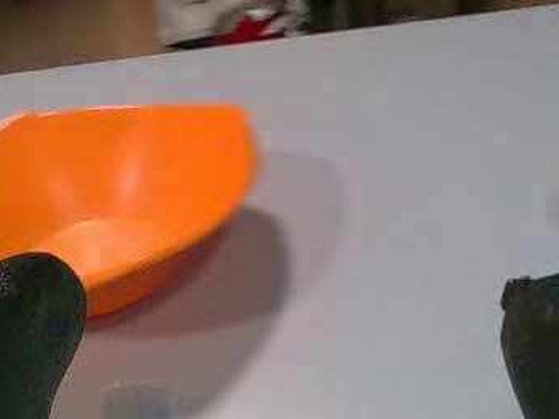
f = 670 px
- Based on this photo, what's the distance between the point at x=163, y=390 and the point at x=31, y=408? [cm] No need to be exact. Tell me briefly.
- Around 20 cm, point to point.
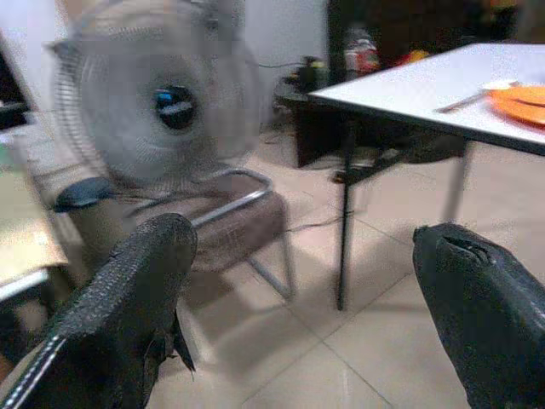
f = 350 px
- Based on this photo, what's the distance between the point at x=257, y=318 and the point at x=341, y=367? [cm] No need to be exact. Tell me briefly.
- Around 30 cm, point to point.
